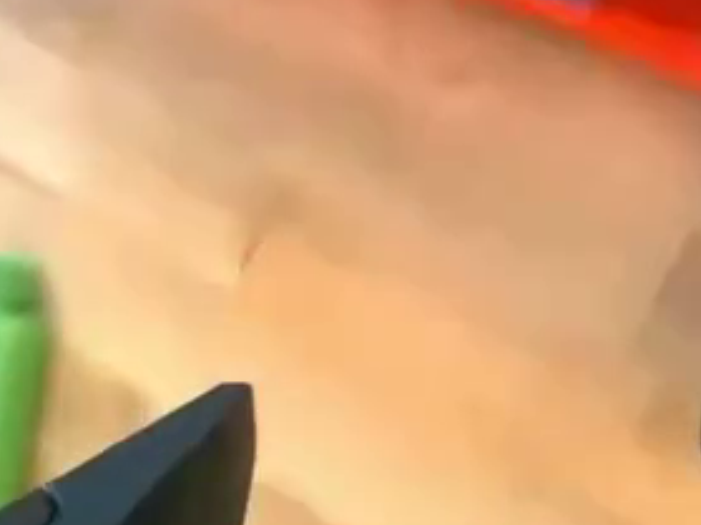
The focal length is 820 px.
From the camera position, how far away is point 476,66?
0.258 meters

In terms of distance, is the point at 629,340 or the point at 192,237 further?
the point at 192,237

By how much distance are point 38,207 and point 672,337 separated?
0.229m

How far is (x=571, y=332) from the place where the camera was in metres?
0.241

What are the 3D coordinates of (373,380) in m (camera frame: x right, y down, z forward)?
(0.008, 0.038, 0.262)

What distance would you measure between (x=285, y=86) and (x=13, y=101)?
0.374 feet

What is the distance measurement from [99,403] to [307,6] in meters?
0.157

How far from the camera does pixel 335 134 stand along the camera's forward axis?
27.4 cm

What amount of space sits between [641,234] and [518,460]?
7.7 cm

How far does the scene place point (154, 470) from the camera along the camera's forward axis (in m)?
0.079

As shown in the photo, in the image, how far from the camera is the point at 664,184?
234 millimetres

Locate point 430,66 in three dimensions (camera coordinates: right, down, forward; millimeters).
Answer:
(26, -63, 264)

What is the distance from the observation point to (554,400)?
0.241 metres

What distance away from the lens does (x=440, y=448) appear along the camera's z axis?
0.827ft

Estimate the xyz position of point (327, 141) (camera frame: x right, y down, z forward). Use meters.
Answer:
(-0.007, -0.040, 0.275)

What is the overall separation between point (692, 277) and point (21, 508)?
0.202 meters

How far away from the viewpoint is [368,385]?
0.263 metres

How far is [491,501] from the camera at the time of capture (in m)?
0.245

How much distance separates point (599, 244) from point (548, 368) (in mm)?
40

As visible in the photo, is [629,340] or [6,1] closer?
[629,340]
